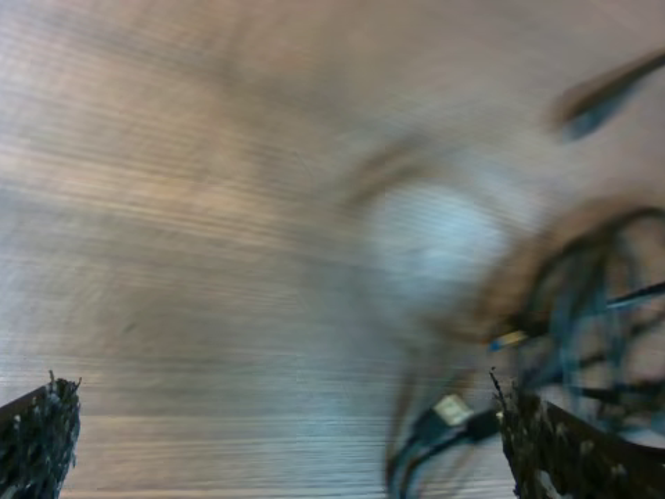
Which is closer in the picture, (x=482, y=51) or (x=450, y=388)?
(x=482, y=51)

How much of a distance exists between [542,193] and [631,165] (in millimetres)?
63

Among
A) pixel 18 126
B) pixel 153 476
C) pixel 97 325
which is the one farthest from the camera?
pixel 153 476

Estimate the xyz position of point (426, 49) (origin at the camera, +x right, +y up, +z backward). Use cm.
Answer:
(3.6, 7.9, -18.0)

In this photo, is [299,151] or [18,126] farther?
[299,151]

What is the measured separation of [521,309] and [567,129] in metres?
0.10

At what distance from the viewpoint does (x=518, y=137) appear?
0.21 m

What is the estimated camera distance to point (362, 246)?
197mm

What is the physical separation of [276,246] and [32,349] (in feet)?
0.32

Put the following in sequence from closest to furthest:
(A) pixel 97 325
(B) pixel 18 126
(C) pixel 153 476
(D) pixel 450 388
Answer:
(B) pixel 18 126 < (A) pixel 97 325 < (C) pixel 153 476 < (D) pixel 450 388

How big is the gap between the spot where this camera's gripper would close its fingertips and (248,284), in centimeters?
9.1

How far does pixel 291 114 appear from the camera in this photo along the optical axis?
16.5 cm

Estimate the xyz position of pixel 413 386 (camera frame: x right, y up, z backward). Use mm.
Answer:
(42, -72, -240)

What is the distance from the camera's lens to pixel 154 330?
0.17m

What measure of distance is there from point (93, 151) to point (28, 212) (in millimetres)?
29

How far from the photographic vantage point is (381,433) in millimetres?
242

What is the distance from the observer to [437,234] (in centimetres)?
21.3

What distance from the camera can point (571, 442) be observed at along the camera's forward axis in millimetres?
78

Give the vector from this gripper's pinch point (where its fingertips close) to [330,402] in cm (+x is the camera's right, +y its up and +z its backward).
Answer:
(0.7, -4.1, -12.5)

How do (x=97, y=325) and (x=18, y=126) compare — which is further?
(x=97, y=325)

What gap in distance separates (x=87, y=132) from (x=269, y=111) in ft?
0.20

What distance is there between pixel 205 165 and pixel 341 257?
7.0cm

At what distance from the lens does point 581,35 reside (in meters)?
0.21

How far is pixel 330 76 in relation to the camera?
16.7 cm

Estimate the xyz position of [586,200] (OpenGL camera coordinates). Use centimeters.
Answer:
(13.4, 2.6, -24.9)

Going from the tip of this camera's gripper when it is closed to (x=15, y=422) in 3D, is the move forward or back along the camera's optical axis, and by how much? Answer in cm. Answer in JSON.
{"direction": "back", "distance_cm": 2.4}

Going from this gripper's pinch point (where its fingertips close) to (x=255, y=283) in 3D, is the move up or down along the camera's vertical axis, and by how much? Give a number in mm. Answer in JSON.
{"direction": "up", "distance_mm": 20}
